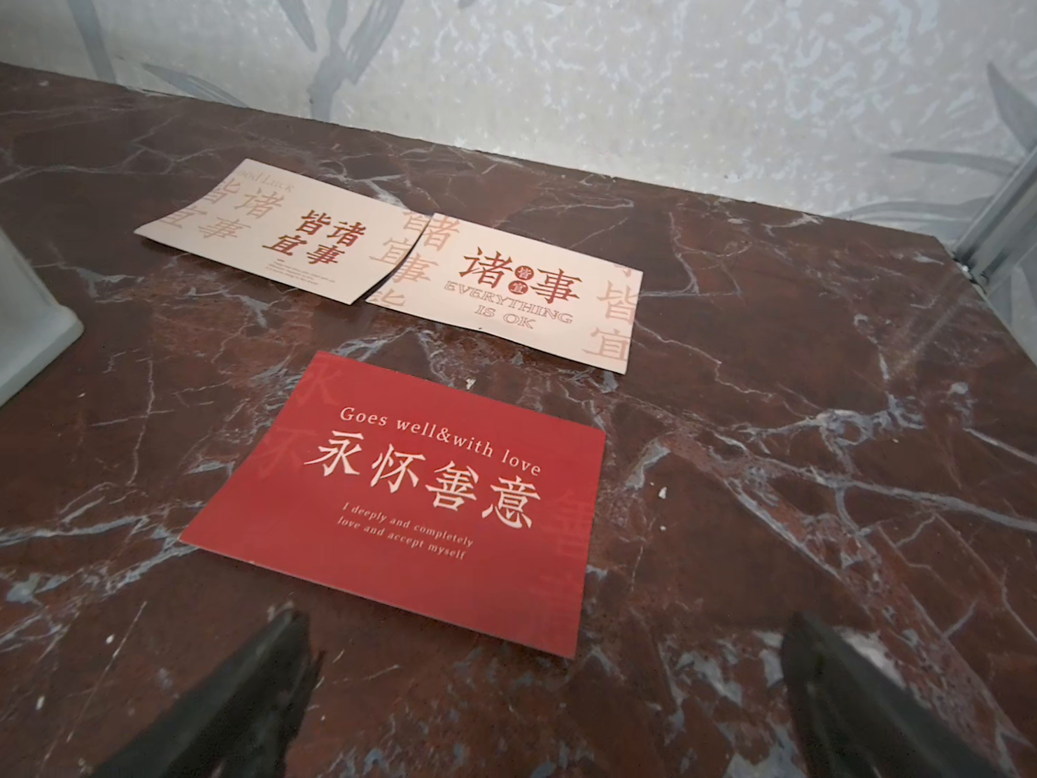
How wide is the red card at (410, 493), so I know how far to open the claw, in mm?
91 mm

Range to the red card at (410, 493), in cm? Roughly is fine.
19 cm

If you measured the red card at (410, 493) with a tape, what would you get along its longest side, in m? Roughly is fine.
0.14 m

